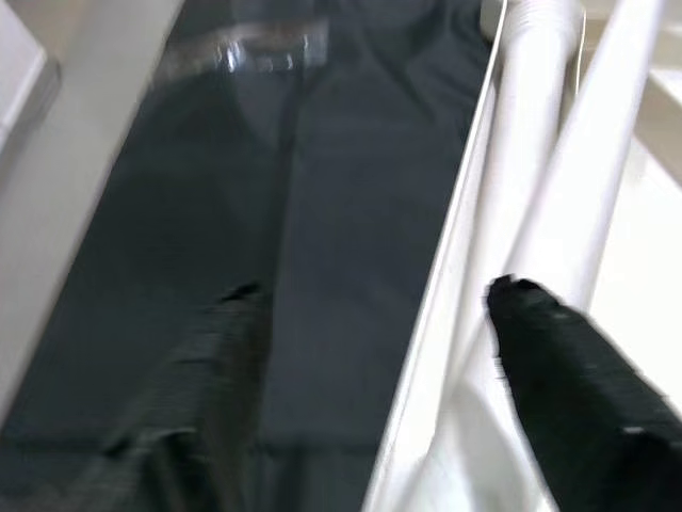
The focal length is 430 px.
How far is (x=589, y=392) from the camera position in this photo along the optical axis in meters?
0.065

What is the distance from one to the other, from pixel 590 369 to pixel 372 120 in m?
0.270

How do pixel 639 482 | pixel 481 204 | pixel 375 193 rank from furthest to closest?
pixel 375 193 → pixel 481 204 → pixel 639 482

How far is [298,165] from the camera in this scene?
300 millimetres

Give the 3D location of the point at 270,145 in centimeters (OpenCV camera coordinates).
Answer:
(-4.9, -7.5, 30.5)

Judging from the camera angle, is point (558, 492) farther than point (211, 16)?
No

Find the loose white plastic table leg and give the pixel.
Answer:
[597,181]

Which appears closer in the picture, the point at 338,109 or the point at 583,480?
the point at 583,480

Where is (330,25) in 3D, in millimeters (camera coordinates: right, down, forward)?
(-8, -195, 369)

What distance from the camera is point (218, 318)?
81 mm

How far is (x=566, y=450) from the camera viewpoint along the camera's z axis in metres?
0.070

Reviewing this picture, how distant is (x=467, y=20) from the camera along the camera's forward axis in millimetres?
347

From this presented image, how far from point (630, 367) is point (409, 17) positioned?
1.188 ft

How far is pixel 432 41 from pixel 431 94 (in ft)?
0.185

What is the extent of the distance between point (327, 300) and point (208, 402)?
192mm

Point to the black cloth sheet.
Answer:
(321, 213)

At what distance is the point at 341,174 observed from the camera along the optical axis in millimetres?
299

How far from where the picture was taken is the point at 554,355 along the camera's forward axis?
0.072 metres

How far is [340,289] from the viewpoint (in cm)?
25.7
